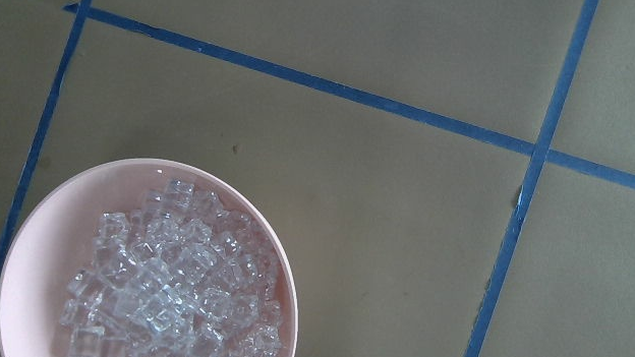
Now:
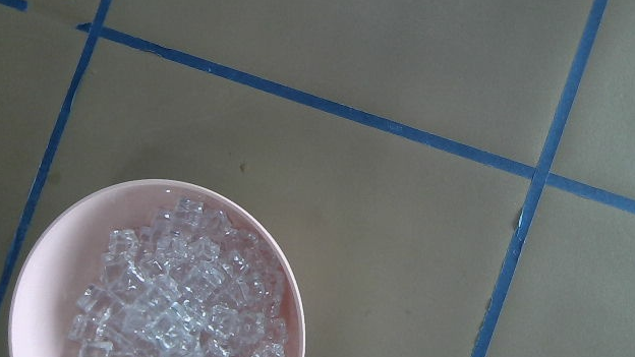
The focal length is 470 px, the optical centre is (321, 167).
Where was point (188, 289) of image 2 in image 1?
[180, 272]
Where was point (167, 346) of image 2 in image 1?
[158, 329]
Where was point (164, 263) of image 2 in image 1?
[155, 246]
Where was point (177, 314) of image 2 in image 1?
[168, 297]
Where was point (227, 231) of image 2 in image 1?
[219, 213]
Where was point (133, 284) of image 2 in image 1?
[124, 267]
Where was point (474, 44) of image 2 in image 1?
[471, 17]
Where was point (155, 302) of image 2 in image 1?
[146, 285]
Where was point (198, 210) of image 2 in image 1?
[189, 191]
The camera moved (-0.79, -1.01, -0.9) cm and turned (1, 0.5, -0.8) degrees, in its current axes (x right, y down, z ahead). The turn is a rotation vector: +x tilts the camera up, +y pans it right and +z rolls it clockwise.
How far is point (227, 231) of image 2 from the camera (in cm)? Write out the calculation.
Match in image 1: (219, 213)
Lens distortion: small
Without the rotation = (219, 213) rotated by (-1, -0.5, 0.8) degrees = (214, 220)
Parallax in x = 214 − 227 = -13 px
Pixels from centre = 214 − 321 = -107 px
Depth = (focal length × move right − pixels from centre × move ahead) ÷ parallax = (470 × (-0.79) − (-107) × (-0.9)) ÷ (-13) = (-371.3 − 96.3) ÷ (-13) = -467.6 ÷ (-13) = 36.0 cm
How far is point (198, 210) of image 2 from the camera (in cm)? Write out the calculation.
Match in image 1: (189, 191)
Lens distortion: small
Without the rotation = (189, 191) rotated by (-1, -0.5, 0.8) degrees = (184, 197)
Parallax in x = 184 − 198 = -14 px
Pixels from centre = 184 − 321 = -137 px
Depth = (focal length × move right − pixels from centre × move ahead) ÷ parallax = (470 × (-0.79) − (-137) × (-0.9)) ÷ (-14) = (-371.3 − 123.3) ÷ (-14) = -494.6 ÷ (-14) = 35.3 cm
